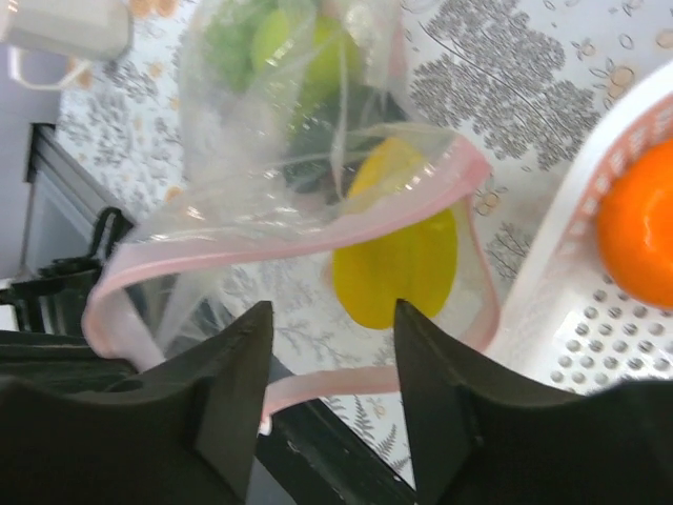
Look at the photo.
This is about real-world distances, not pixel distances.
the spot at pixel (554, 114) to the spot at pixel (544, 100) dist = 1.0 cm
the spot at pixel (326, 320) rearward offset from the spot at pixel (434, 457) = 27.7 cm
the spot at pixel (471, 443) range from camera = 6.1 cm
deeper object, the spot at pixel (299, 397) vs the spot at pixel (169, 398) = The spot at pixel (299, 397)
